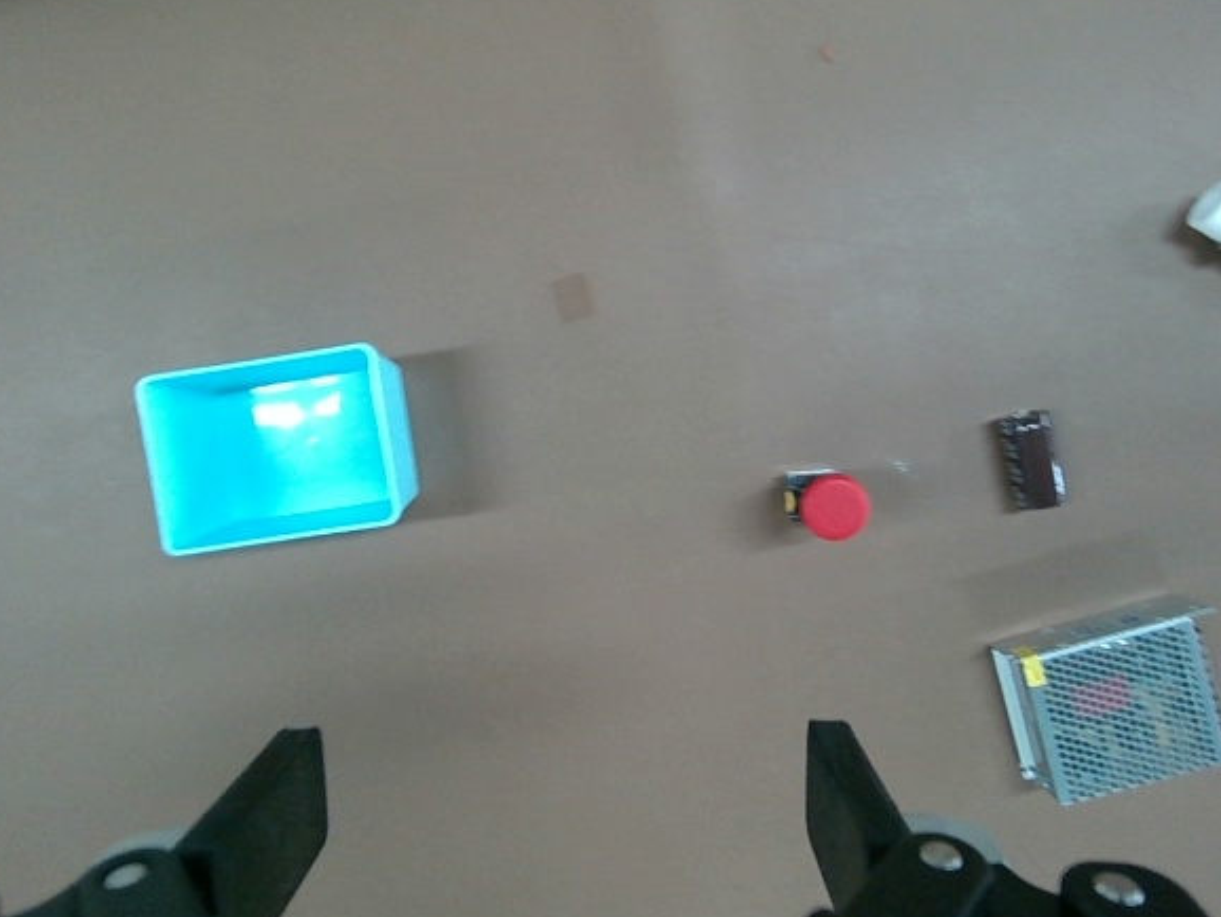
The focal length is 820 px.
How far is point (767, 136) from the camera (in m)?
0.540
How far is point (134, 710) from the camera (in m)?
0.568
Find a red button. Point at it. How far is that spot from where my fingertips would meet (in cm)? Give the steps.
Where the fingertips would meet: pixel (569, 743), depth: about 16.4 cm
Red button: pixel (837, 508), depth: about 47.4 cm
Forward = object depth - fingertip depth = 47.4 - 16.4 = 31.0 cm
Right of the fingertips: about 13.5 cm
Down from the fingertips: about -1.9 cm
Distance = sqrt(forward^2 + right^2 + down^2) = sqrt(31.0^2 + 13.5^2 + (-1.9)^2) = 33.9 cm
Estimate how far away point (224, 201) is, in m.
0.550
